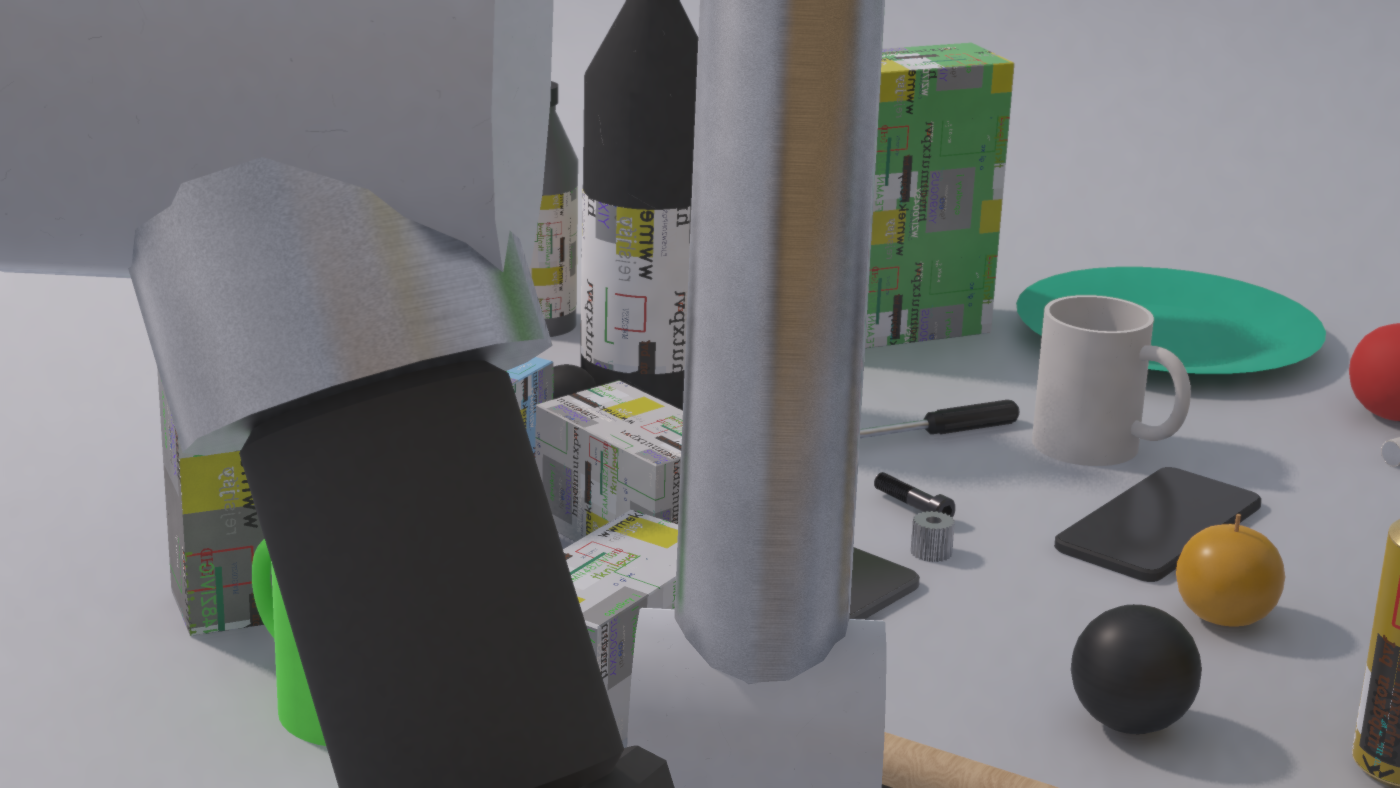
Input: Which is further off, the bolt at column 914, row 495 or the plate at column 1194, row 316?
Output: The more distant is the plate.
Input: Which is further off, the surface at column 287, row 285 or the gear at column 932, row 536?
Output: The more distant is the gear at column 932, row 536.
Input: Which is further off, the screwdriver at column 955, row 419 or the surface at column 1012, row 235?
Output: The more distant is the surface at column 1012, row 235.
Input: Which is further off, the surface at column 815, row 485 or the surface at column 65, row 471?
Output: The more distant is the surface at column 65, row 471.
